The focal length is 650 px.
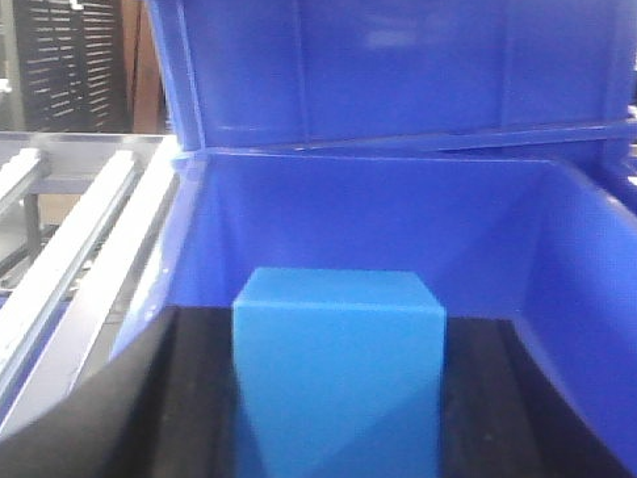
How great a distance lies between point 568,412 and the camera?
0.303 ft

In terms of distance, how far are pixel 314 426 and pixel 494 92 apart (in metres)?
0.551

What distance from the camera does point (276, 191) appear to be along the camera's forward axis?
0.605m

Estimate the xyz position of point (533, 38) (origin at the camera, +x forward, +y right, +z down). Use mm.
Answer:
(585, 193, -180)

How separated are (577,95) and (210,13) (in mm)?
345

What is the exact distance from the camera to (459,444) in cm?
8.8

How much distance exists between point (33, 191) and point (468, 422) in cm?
104.9

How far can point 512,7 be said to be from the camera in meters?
0.572

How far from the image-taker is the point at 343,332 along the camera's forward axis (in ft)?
0.344

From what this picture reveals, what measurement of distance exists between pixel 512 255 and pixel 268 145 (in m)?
0.262

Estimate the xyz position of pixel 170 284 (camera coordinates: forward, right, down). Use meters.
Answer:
(0.389, -0.088, 0.027)

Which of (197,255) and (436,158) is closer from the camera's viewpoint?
(197,255)

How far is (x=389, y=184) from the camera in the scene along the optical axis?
1.991ft

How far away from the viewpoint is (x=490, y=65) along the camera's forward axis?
0.595 metres

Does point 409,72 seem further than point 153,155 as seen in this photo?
No

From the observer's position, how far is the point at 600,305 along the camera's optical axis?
517mm

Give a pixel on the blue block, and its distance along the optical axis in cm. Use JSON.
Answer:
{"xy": [336, 368], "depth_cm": 10.6}

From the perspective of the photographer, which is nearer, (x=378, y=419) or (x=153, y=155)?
(x=378, y=419)
